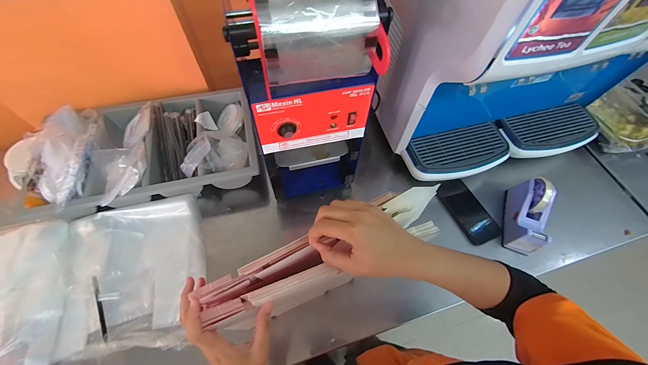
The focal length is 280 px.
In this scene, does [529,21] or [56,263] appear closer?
[529,21]

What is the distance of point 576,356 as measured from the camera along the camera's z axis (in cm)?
26.5

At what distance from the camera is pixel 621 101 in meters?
0.86

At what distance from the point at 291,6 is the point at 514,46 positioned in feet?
0.94

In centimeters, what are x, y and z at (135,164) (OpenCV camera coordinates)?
(-40.3, -3.9, 59.7)

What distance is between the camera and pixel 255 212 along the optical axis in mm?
683

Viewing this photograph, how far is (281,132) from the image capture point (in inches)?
18.58

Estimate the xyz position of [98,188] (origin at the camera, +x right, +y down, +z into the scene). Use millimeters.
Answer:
(-505, 14, 623)

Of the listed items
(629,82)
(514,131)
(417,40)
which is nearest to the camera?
(417,40)

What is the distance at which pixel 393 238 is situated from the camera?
30.3cm

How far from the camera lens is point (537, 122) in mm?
741

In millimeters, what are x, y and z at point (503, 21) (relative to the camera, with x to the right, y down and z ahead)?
(216, -194, 336)

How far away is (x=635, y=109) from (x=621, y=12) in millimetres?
732

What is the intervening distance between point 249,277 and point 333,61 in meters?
0.28

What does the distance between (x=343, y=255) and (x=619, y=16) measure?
18.18 inches

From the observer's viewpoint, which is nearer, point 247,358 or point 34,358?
point 247,358

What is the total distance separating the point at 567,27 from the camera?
1.133 ft

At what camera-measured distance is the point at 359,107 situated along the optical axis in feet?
1.57

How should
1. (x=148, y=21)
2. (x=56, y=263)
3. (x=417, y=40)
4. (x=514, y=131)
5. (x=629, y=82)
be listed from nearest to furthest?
(x=417, y=40) → (x=56, y=263) → (x=148, y=21) → (x=514, y=131) → (x=629, y=82)

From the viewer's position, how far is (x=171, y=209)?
2.164 feet

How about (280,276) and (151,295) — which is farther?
(151,295)

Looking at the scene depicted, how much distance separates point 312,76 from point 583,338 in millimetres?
407

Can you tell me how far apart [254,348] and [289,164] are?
0.35 meters
